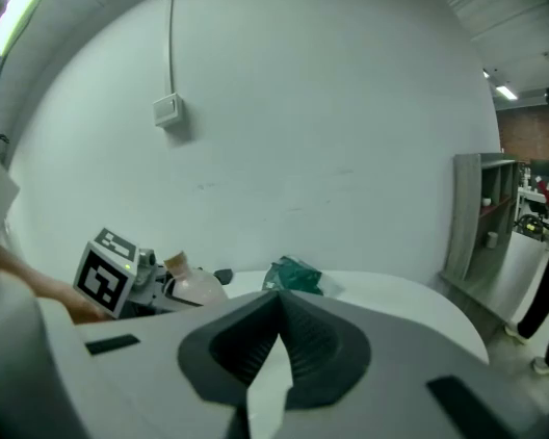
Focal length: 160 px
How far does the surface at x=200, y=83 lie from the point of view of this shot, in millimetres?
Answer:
379 mm
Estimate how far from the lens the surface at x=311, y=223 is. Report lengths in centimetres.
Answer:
52.3 cm
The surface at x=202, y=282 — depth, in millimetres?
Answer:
208 mm
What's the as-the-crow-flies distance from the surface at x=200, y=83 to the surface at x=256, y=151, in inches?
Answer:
12.0 in
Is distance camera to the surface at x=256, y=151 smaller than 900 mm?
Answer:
yes
